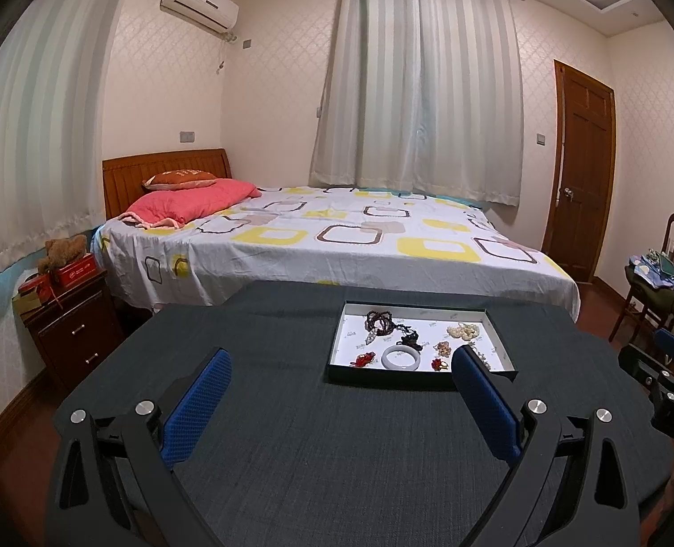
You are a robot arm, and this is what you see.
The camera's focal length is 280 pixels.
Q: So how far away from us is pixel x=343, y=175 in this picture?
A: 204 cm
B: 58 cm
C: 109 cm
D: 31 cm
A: A
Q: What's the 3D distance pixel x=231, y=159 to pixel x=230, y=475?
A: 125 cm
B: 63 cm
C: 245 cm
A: C
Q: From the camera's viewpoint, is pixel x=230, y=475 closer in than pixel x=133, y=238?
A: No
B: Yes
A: B
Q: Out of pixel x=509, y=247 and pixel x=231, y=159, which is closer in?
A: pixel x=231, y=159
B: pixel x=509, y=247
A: B
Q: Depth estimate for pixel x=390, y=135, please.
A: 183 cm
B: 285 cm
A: A
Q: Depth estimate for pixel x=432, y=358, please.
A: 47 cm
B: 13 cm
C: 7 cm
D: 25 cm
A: A
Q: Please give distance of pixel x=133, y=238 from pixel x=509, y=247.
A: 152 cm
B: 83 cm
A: A
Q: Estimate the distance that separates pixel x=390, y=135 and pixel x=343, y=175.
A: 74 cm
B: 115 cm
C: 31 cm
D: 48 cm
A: D
